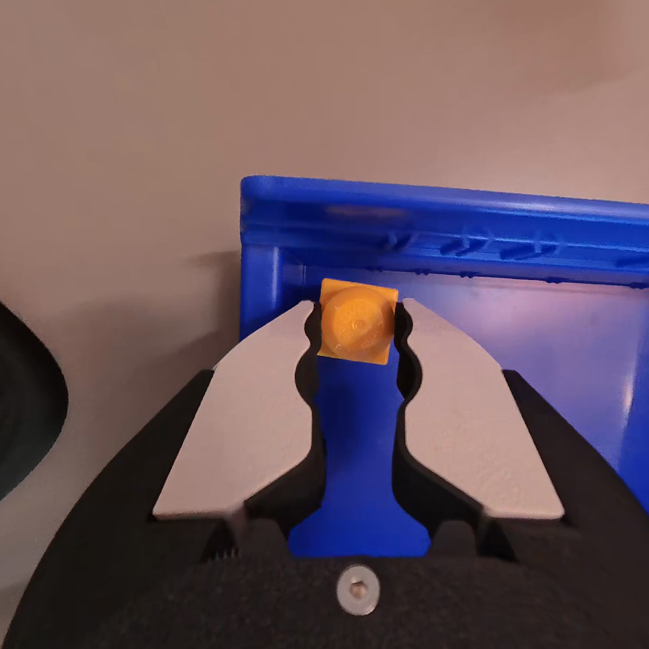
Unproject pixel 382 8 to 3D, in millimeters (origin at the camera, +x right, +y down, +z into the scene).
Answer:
(29, -151, 176)

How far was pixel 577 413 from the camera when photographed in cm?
19.2

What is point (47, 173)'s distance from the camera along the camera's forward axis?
0.193 meters

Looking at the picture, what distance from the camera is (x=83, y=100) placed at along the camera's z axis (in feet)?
0.619

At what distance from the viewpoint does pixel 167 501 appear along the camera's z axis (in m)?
0.067

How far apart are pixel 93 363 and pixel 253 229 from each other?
13.4 cm

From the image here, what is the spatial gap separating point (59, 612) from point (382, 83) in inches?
8.34

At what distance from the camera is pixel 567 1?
0.171 metres

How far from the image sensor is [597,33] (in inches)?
6.76

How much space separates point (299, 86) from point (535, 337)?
0.572ft

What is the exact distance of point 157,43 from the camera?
184mm

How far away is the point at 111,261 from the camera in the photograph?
0.645 feet

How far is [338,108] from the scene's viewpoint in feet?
0.599

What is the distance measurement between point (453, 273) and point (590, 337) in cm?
8.5

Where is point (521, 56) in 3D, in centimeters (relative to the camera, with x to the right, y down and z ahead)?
(9.8, -13.1, 17.5)

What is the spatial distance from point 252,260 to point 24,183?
0.442 feet

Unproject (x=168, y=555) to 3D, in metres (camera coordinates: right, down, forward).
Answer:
(-0.023, 0.035, 0.059)
